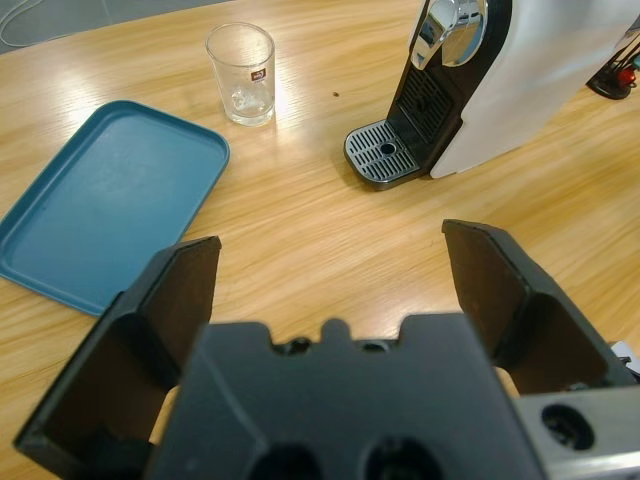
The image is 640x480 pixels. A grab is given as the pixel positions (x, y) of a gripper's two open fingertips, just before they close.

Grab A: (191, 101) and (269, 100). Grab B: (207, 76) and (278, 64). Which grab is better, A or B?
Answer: B

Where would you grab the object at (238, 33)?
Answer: [[203, 71], [282, 69]]

